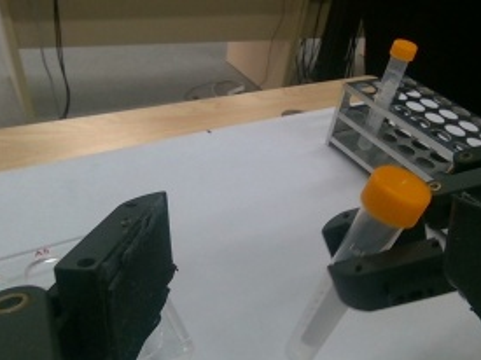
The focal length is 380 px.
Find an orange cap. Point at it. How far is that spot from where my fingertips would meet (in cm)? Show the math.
Where the fingertips would meet: pixel (302, 216), depth: about 11.2 cm
Orange cap: pixel (396, 194), depth: about 11.9 cm
Ahead = object depth - fingertip depth = 11.9 - 11.2 = 0.7 cm
Right of the fingertips: about 3.0 cm
Down from the fingertips: about -0.7 cm
Total distance = sqrt(ahead^2 + right^2 + down^2) = sqrt(0.7^2 + 3.0^2 + (-0.7)^2) = 3.2 cm
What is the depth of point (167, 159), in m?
0.36
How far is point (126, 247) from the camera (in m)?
0.08
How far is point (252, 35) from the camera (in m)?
1.64
